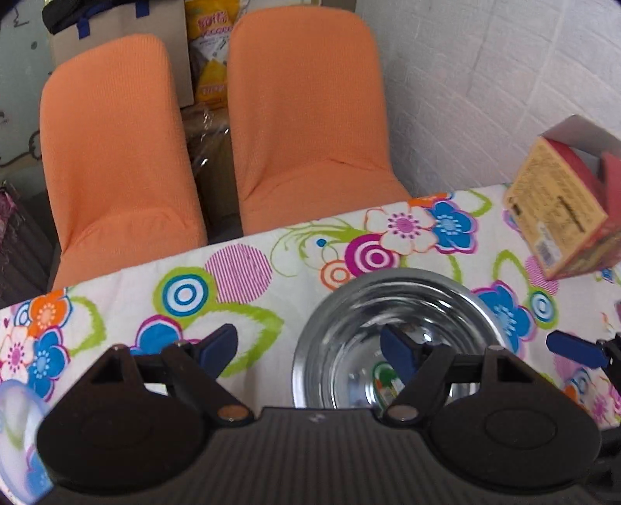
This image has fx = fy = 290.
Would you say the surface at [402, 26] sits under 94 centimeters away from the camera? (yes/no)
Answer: yes
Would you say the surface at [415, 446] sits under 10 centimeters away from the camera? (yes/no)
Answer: yes
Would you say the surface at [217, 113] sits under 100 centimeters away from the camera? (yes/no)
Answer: yes
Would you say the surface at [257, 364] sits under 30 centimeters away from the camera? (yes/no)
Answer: yes
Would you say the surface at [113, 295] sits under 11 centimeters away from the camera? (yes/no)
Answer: no
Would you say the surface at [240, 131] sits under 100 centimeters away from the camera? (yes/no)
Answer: yes
